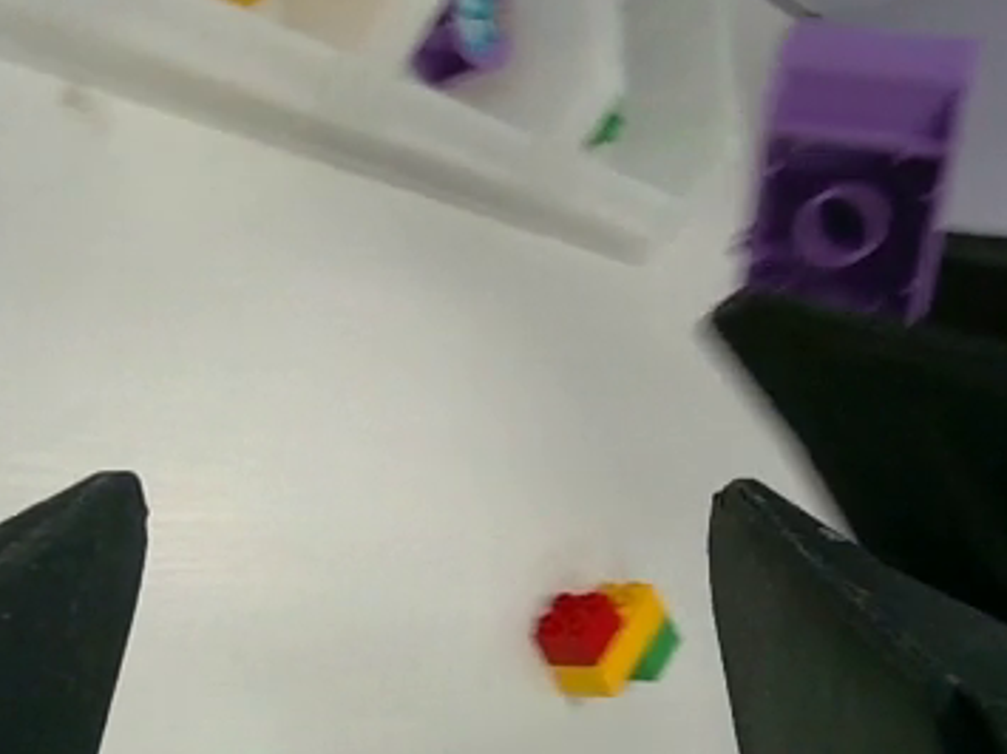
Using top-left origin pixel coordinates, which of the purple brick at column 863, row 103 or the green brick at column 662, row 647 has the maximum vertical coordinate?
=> The green brick.
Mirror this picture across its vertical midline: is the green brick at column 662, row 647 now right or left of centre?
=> Left.
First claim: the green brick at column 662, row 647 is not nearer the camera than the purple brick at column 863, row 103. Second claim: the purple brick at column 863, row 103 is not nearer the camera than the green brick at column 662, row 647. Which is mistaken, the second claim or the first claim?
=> The second claim.
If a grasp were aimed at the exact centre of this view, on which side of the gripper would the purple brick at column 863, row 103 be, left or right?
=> Right.
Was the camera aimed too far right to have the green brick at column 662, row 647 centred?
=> No.
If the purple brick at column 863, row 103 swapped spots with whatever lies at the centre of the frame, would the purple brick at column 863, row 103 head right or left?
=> Left.
